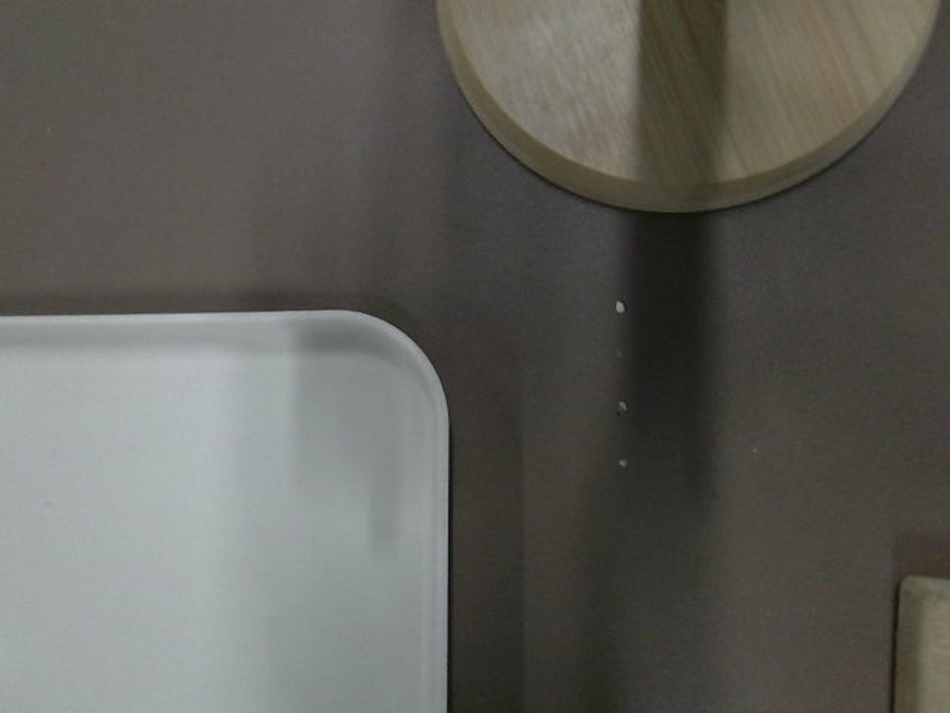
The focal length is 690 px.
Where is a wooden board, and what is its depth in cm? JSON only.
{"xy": [650, 104], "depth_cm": 20.1}
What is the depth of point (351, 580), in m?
0.213
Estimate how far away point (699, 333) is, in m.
0.204
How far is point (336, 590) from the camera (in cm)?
21.3
